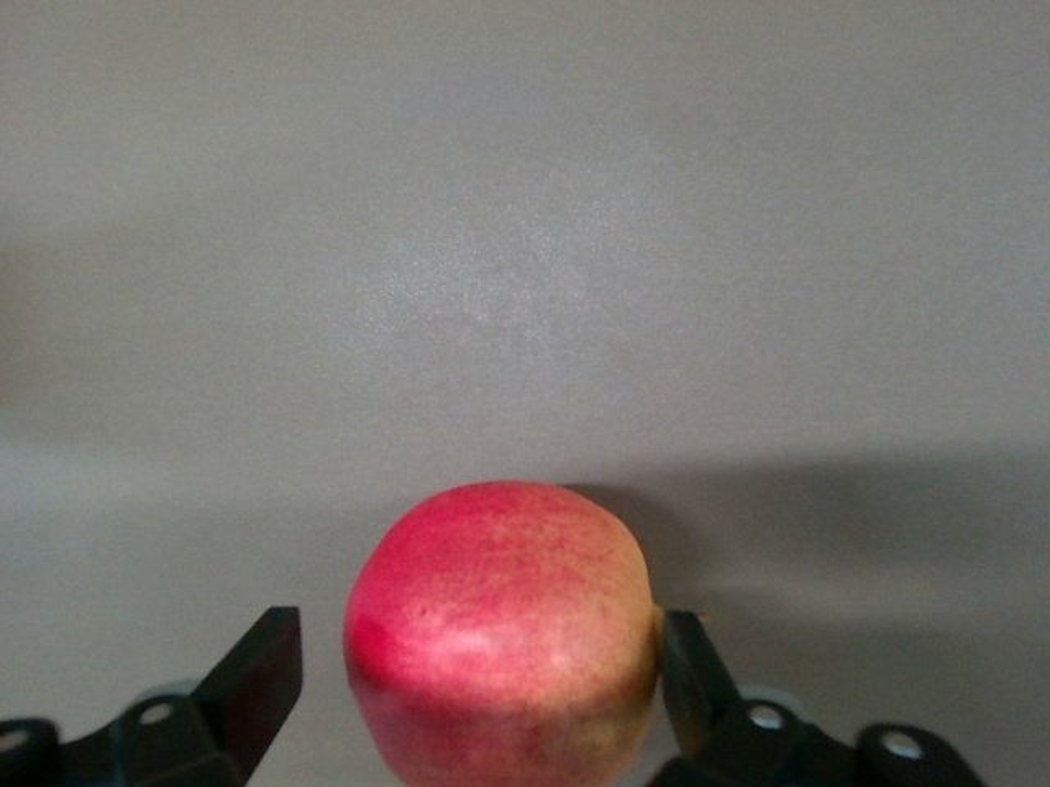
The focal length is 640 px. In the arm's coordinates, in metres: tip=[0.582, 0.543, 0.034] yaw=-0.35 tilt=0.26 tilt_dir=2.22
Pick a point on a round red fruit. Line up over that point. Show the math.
Round red fruit: pixel (501, 630)
Going straight down, the gripper lands at: (487, 627)
Gap right in the image ≈ 0.013 m
Gap up in the image ≈ 0.012 m
Image right, in the arm's axes = (cos(yaw), sin(yaw)) = (cos(-0.35), sin(-0.35)) = (0.939, -0.343)
Image up, in the arm's axes = (-sin(yaw), cos(yaw)) = (0.343, 0.939)
Move = gap right · image right + gap up · image up = 0.013 · (0.939, -0.343) + 0.012 · (0.343, 0.939) = (0.016, 0.007) m
New position = tip + move = (0.582, 0.543) + (0.016, 0.007) = (0.598, 0.550) m
Length of the move = √(0.016² + 0.007²) = 0.017 m
Lined up already (within 0.02 m)? 0.017 < 0.02, so yes
